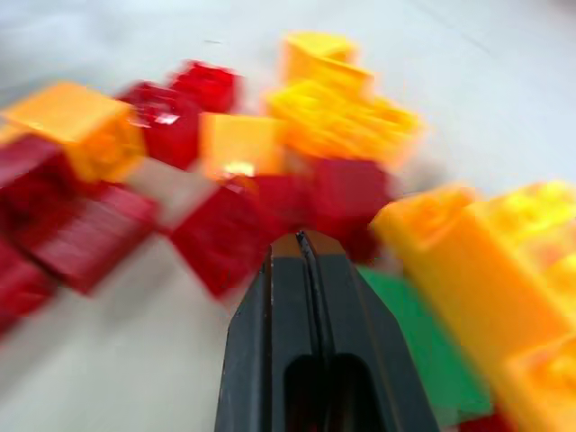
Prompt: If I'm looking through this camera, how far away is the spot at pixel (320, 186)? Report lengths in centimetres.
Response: Roughly 12.2 centimetres.

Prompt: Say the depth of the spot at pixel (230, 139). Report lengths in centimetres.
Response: The depth is 14.5 centimetres.

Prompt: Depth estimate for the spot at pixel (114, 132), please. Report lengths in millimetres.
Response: 140 millimetres, roughly.

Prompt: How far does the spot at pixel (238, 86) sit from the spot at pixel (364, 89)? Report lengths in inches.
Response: approx 2.7 inches

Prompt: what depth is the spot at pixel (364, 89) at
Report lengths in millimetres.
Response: That's 167 millimetres.

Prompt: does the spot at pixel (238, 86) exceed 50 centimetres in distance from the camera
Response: no

